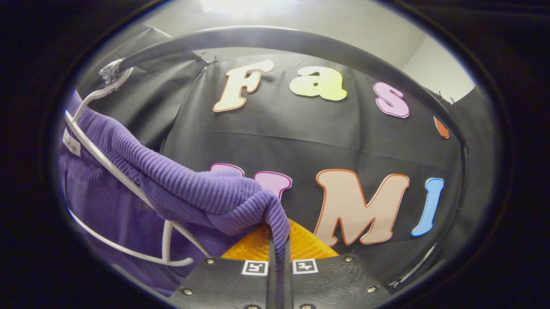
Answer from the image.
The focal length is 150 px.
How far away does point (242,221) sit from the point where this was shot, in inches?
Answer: 3.9
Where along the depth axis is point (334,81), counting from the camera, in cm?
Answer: 53.4
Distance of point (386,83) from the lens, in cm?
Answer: 49.9
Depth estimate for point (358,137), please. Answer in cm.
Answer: 43.0
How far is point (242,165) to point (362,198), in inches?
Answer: 16.1
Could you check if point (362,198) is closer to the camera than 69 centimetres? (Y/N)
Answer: Y.
